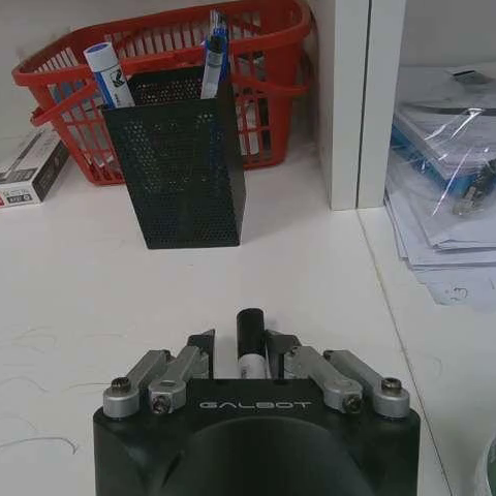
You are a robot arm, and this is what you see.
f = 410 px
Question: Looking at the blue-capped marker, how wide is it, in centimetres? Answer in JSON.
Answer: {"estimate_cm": 1.5}

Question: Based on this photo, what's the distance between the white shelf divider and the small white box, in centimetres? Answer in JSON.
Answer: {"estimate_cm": 32.5}

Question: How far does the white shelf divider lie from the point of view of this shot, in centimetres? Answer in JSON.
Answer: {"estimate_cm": 25.7}

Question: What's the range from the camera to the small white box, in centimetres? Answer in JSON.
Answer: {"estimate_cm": 41.2}

